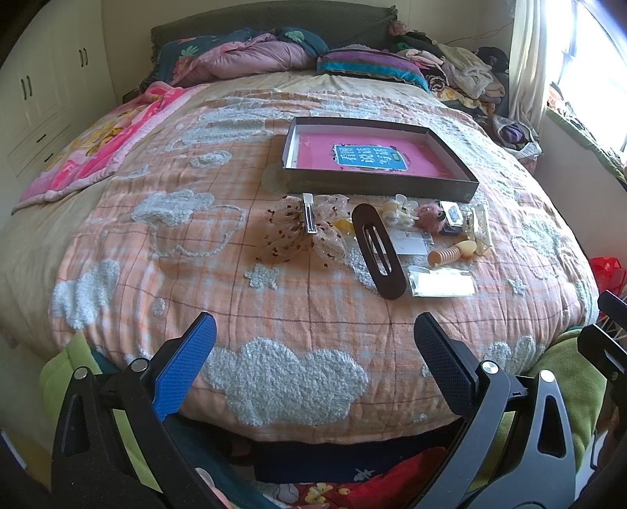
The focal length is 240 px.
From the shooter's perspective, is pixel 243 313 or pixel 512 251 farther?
pixel 512 251

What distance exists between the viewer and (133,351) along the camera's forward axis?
18.7cm

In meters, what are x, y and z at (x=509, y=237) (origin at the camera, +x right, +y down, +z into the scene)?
(0.308, -0.020, 0.286)

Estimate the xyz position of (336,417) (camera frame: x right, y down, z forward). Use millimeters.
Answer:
(22, 158, 187)

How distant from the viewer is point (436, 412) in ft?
0.630

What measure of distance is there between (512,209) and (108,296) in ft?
2.118

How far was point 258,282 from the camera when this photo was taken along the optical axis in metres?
0.238

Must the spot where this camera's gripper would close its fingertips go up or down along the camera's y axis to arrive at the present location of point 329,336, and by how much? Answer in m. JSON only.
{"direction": "down", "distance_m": 0.044}

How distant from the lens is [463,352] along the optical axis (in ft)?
0.240

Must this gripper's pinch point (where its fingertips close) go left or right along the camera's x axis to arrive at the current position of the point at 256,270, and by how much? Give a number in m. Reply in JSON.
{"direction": "left", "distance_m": 0.058}

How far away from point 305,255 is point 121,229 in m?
0.277

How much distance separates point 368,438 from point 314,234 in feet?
0.758

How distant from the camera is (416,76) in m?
0.985

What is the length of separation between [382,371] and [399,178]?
0.240 meters

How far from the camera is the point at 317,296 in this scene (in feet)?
0.758

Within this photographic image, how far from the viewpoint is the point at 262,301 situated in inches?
8.93

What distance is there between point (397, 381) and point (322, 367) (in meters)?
0.073

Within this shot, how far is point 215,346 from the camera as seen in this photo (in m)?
0.200

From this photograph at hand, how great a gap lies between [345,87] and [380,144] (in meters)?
0.575

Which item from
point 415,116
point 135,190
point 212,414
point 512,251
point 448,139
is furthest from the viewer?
point 415,116

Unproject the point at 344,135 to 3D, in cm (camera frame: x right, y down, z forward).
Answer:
(6.4, -23.7, 45.9)

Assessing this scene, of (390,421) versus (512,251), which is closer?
(390,421)

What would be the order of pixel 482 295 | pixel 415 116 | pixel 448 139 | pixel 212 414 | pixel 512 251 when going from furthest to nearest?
pixel 415 116, pixel 448 139, pixel 512 251, pixel 482 295, pixel 212 414

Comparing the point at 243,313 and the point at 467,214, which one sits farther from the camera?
the point at 467,214

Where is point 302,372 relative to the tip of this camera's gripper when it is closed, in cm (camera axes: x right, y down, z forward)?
(-0.9, 7.3, 6.3)

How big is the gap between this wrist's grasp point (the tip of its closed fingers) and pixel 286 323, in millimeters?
94

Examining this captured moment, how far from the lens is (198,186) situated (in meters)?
0.338
